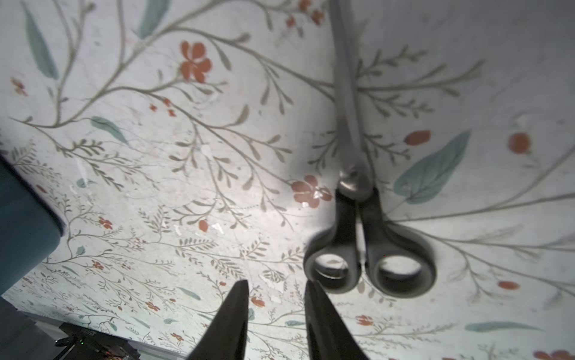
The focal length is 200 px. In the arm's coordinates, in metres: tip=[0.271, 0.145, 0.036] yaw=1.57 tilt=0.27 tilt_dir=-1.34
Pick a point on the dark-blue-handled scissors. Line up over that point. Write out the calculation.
Dark-blue-handled scissors: pixel (334, 243)
Going straight down, the gripper lands at: (294, 239)
Offset right in the image ≈ 0.022 m
Offset up in the image ≈ 0.012 m
Image right, in the arm's axes = (cos(yaw), sin(yaw)) = (cos(1.57), sin(1.57)) = (0.001, 1.000)
Image up, in the arm's axes = (-sin(yaw), cos(yaw)) = (-1.000, 0.001)
Move = offset right · image right + offset up · image up = 0.022 · (0.001, 1.000) + 0.012 · (-1.000, 0.001) = (-0.012, 0.022) m
Goal = tip + move = (0.271, 0.145) + (-0.012, 0.022) = (0.259, 0.167) m
Length of the move = √((-0.012)² + 0.022²) = 0.025 m
Lined up before moving (within 0.02 m)? 0.025 ≥ 0.02, so no
